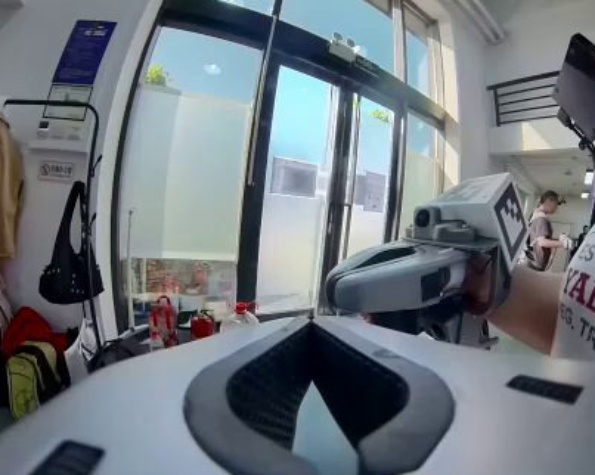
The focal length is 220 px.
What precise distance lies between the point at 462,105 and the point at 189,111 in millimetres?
3483

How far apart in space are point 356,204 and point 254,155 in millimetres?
1122

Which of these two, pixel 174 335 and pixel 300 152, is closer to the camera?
pixel 174 335

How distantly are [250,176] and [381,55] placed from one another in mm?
2190

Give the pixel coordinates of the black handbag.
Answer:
(70, 269)

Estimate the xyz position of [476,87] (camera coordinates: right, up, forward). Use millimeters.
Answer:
(2942, 2387, 2540)

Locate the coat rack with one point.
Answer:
(58,102)

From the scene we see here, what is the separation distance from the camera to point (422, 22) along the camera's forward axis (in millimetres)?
2290

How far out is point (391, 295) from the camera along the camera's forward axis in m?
0.135

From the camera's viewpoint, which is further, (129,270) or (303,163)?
(303,163)

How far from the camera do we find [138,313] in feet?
5.303

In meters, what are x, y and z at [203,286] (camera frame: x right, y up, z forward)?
(-0.781, -0.420, 1.791)

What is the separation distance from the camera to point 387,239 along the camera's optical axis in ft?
8.049

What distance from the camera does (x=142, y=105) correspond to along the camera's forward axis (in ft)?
4.297

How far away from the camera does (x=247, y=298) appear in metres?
1.871

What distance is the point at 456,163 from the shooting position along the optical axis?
2.534 meters

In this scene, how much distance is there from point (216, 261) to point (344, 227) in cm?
121.9

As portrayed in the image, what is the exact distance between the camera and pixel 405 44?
6.819ft

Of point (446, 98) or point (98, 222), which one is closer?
point (98, 222)
